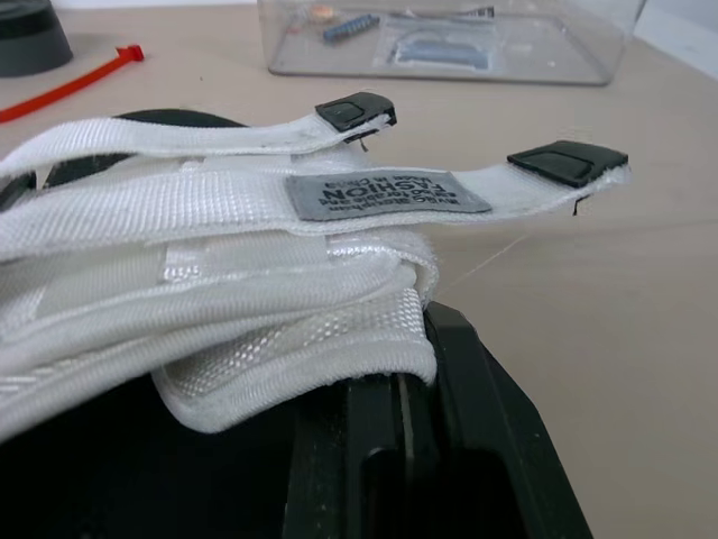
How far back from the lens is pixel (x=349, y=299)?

~0.068 meters

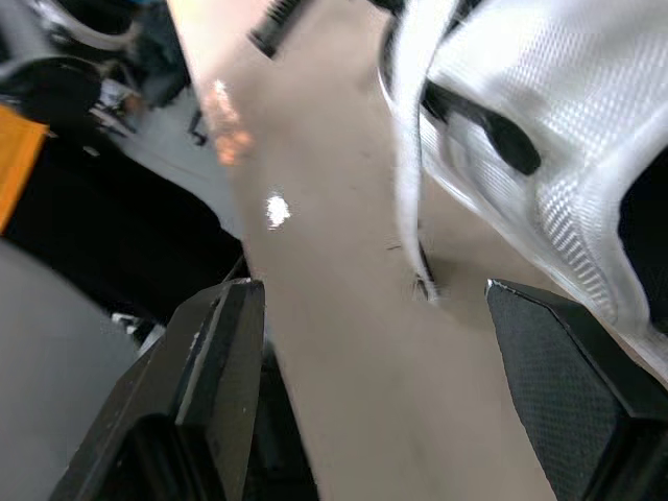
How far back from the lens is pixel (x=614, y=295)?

~0.090 meters

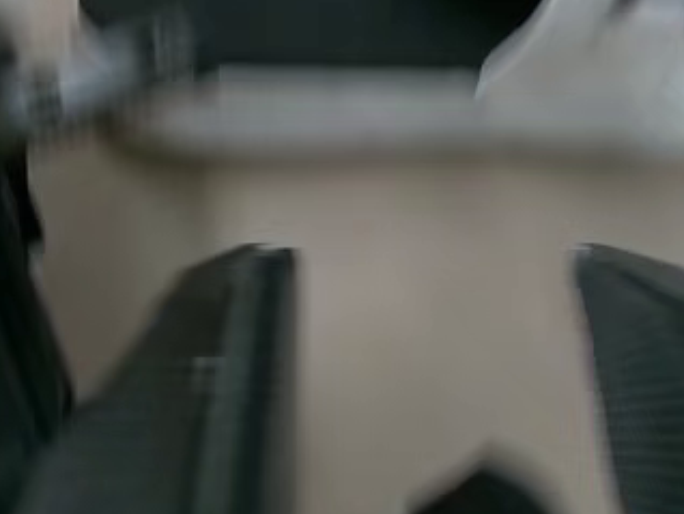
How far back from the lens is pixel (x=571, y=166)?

~0.240 meters

